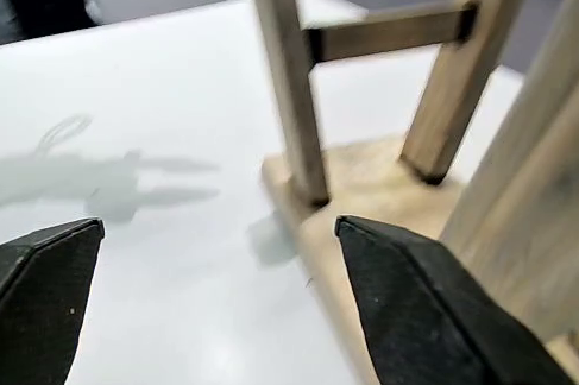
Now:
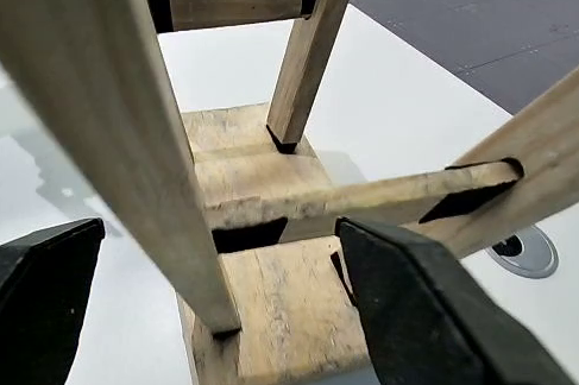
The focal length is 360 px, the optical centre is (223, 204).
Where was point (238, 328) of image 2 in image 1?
hidden
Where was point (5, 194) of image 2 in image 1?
[128, 229]
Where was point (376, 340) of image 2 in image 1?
on the gripper
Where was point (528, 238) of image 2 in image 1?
out of view
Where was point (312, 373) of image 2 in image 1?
out of view
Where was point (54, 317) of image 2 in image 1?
on the gripper
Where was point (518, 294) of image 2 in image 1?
out of view
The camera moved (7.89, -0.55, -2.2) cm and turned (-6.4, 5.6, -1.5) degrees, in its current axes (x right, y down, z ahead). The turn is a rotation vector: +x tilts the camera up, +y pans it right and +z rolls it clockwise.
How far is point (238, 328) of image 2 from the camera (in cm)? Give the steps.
Same point in image 1: hidden, so can't triangulate
Depth ~ 21.9 cm
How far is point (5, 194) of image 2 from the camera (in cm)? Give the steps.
Same point in image 1: (128, 229)
Lens distortion: small
Corrected for the turn = (128, 229) rotated by (6.4, -5.6, 1.5) degrees = (89, 186)
Shift in x = 89 - 5 = 84 px
Pixels from centre = 89 - 223 = -134 px
Depth = (focal length * move right - pixels from centre * move ahead) / shift = (360 * 7.89 - (-134) * (-2.2)) / 84 = (2840.4 - 294.8) / 84 = 2545.6 / 84 = 30.3 cm
